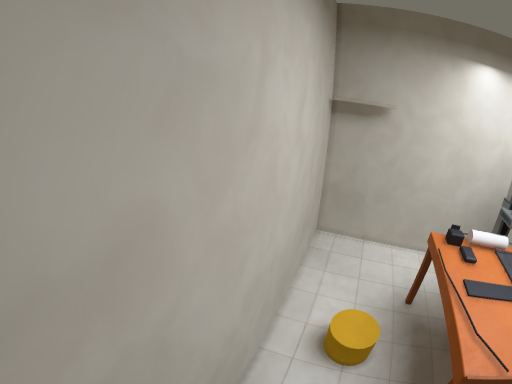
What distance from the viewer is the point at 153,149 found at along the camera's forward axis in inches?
18.58

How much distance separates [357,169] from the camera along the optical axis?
8.941 ft

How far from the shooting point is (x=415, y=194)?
2540mm

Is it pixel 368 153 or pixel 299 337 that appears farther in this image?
pixel 368 153

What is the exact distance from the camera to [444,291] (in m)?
1.208

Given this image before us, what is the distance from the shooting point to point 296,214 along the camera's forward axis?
1843 mm

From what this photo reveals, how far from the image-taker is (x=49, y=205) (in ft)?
0.947

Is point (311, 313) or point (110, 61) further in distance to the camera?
point (311, 313)

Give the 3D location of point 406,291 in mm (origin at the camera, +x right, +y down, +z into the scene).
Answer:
(1420, 939, 2120)

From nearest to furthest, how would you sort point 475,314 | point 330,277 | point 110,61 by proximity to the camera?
point 110,61 < point 475,314 < point 330,277

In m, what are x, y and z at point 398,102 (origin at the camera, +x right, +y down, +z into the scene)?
(1.425, -0.895, 2.303)

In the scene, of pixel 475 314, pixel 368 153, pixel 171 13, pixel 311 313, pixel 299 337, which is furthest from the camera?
pixel 368 153

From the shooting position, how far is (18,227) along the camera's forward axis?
0.802ft

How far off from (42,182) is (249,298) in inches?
43.33

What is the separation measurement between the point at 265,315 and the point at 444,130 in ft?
7.901

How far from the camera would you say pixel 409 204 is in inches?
102.49

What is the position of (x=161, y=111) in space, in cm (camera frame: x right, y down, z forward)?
(-17.9, -15.3, 46.8)

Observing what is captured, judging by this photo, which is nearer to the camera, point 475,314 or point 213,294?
point 213,294

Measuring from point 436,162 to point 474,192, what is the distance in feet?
1.968

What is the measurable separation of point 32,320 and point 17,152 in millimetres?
241

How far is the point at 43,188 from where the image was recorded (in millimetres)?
276

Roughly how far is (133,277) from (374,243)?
295.7 centimetres

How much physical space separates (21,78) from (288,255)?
1842mm
